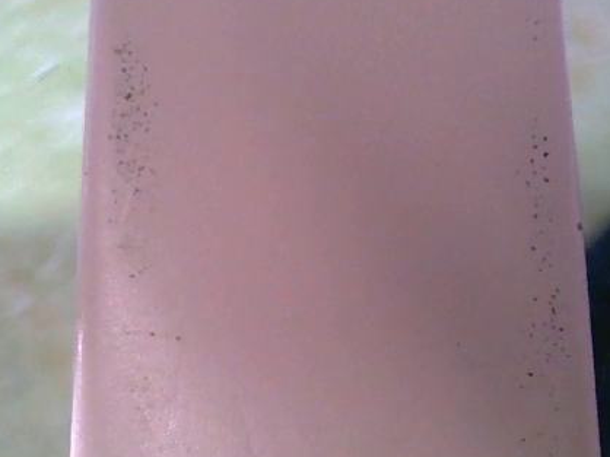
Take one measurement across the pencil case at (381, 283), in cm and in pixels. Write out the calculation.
Real size ≈ 6.2 cm
Edges: (79, 283), (584, 283)
Apparent size = 584 − 79 = 505 px
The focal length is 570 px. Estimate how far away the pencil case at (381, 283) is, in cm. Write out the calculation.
Depth = focal length × real size ÷ apparent size = 570 × 6.2 ÷ 505 = 7.0 cm
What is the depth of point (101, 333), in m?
0.068
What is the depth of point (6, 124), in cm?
28.5
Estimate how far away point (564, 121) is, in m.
0.072
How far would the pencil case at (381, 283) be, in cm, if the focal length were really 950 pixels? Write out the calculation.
Depth = focal length × real size ÷ apparent size = 950 × 6.2 ÷ 505 = 11.7 cm
